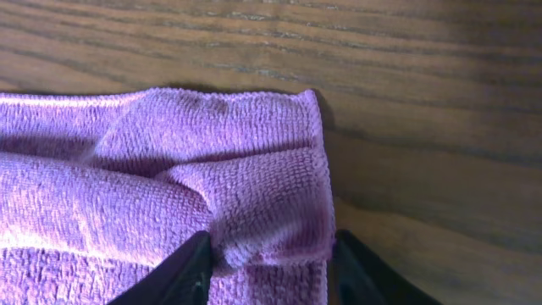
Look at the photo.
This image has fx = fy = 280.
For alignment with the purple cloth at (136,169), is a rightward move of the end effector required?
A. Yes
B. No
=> B
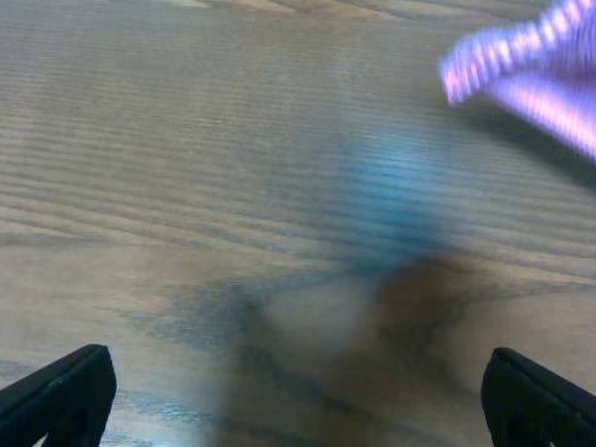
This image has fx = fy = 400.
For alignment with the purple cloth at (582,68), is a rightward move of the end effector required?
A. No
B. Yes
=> B
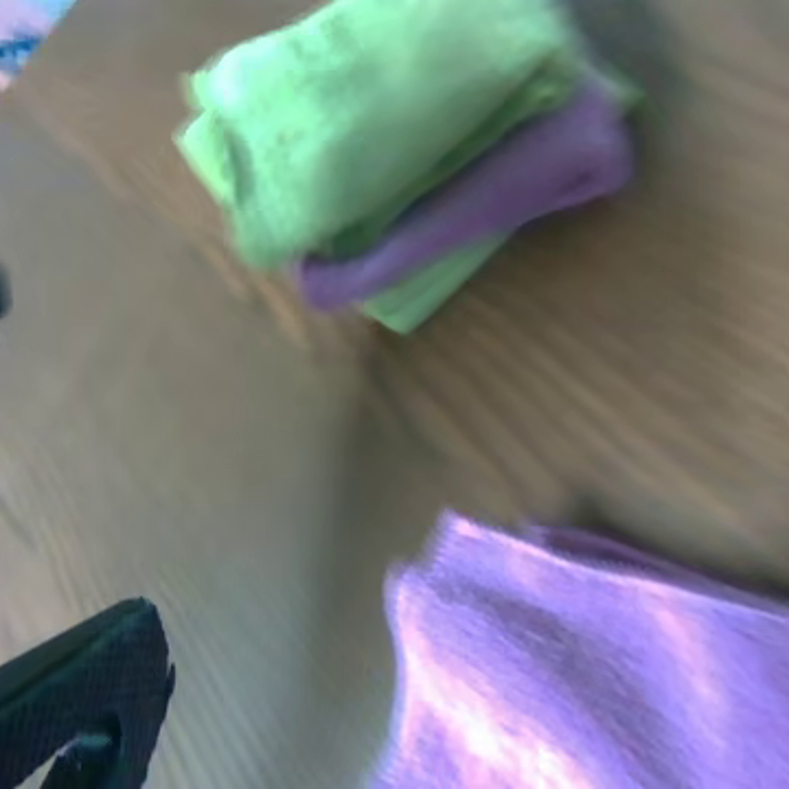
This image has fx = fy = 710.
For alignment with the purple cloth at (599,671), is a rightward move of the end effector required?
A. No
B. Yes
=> B
